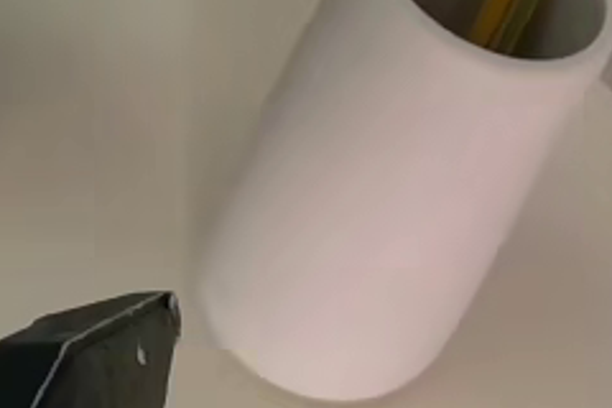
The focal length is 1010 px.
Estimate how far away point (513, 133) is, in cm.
20.1
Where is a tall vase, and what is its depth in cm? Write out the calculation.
Pixel: (401, 149)
Edge pixels: (281, 81), (518, 206)
Size in pixels = √((518 − 281)² + (206 − 81)²) = 268 px
Actual size ≈ 6.1 cm
Depth = focal length × actual size ÷ size in pixels = 1010 × 6.1 ÷ 268 = 23.0 cm
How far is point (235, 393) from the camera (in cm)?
28.8
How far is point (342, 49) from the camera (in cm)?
20.8
